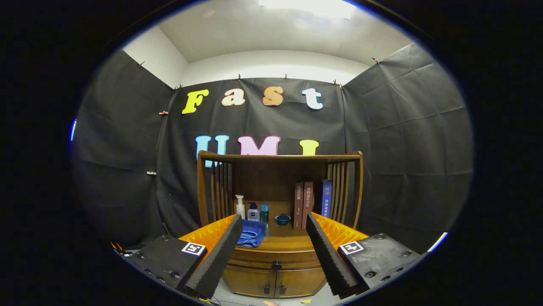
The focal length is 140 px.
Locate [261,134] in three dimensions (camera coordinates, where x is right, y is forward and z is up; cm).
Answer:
(-11.2, 113.3, 23.4)

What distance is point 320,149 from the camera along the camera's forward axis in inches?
43.84

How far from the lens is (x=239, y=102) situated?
1186mm

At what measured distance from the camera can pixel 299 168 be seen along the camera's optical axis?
2.470ft

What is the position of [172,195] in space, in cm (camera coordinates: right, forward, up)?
(-99.7, 103.2, -41.2)

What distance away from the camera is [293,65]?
1.336m

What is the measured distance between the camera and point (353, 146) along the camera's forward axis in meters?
1.090

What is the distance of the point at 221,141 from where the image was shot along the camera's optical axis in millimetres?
1114

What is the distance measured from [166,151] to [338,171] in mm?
1422

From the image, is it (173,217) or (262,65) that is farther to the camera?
(262,65)

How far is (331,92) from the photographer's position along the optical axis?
49.65 inches

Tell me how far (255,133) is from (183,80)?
1405 millimetres

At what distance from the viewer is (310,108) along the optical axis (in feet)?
3.940

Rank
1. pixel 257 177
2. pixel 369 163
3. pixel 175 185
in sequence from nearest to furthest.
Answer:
pixel 257 177
pixel 369 163
pixel 175 185

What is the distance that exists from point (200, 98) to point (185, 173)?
87.6 cm

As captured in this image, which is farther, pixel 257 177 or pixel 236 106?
pixel 236 106

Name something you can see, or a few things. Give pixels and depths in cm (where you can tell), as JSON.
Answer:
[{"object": "thin teal bottle", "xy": [264, 213], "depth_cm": 60.5}, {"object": "small dark round knob", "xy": [276, 265]}, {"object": "smooth wooden countertop", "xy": [289, 240], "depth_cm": 46.9}, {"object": "folded blue cloth", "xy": [250, 233], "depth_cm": 44.3}, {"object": "little dark blue bowl", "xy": [282, 219], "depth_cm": 61.3}, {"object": "white pump bottle", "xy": [240, 206], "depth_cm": 61.5}]

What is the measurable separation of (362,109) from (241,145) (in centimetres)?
116.1
